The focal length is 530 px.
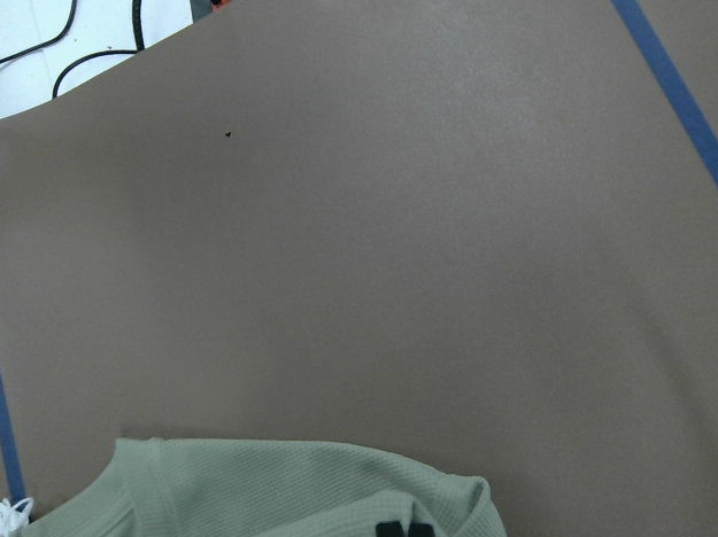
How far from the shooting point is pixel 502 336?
0.252 m

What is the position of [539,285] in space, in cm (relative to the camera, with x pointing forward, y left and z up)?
(25.2, -8.6, -0.8)

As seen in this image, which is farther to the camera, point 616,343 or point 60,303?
point 60,303

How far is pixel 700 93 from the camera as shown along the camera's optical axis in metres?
0.249

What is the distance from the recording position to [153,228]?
0.306 m

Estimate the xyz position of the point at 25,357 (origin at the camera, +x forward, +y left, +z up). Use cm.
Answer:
(31.2, 19.6, -5.2)

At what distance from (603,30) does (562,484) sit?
220mm

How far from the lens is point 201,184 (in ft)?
0.996

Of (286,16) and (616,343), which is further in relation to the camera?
(286,16)

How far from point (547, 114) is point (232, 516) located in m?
0.255

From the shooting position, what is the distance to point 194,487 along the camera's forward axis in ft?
0.888

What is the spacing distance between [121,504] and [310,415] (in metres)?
0.114

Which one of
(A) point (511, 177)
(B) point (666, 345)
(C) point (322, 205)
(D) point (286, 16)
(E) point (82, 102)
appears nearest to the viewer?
(B) point (666, 345)

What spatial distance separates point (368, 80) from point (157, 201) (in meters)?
0.139

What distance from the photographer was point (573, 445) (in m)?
0.237

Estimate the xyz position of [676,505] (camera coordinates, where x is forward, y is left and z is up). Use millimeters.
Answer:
(224, -134, -101)

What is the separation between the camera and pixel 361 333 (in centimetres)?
26.8

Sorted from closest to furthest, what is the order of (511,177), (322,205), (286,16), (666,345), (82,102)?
1. (666,345)
2. (511,177)
3. (322,205)
4. (286,16)
5. (82,102)

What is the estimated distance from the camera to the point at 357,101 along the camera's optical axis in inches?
11.39

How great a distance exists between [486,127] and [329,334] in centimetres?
13.3

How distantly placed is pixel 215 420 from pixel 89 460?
0.258 feet

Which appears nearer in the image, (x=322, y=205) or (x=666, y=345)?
(x=666, y=345)

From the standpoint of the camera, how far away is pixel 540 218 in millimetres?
257
